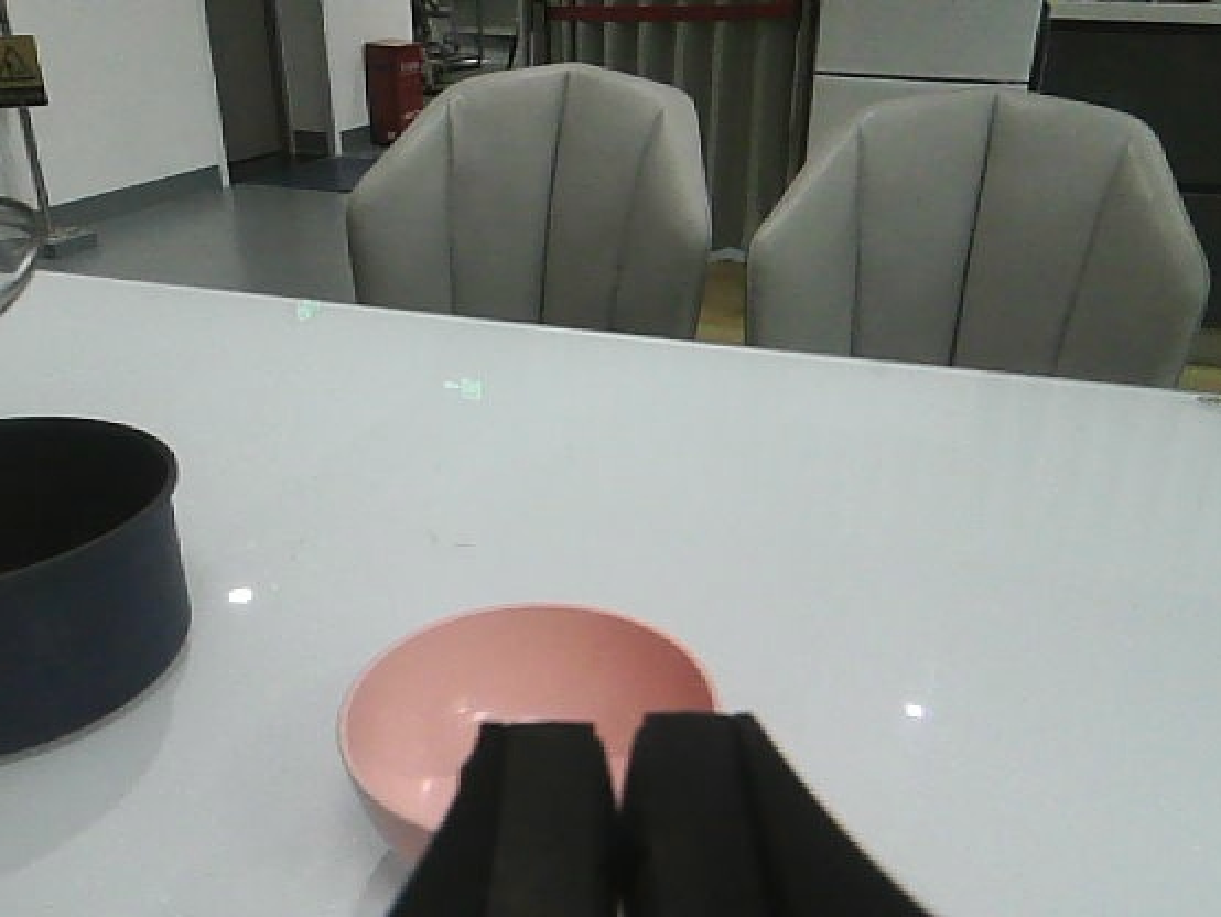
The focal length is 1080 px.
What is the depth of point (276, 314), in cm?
99.6
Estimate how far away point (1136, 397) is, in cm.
83.1
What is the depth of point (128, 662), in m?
0.468
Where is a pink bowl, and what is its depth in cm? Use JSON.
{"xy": [508, 662], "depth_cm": 43.7}
